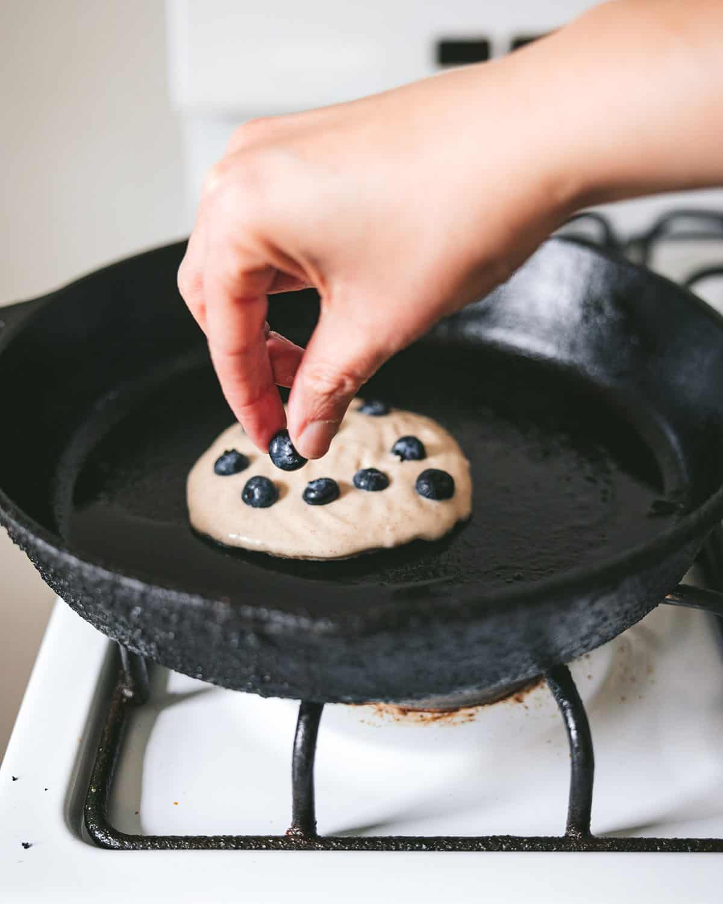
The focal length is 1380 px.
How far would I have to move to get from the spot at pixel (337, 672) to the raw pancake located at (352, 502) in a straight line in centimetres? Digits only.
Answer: 11.4
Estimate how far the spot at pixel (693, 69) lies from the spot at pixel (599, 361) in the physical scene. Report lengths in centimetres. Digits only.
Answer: 24.5
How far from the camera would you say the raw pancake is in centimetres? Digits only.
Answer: 49.0
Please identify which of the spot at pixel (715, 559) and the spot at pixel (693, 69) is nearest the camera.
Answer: spot at pixel (693, 69)
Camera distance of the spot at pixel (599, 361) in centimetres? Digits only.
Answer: 57.5
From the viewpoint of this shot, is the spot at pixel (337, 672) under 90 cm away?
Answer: Yes.
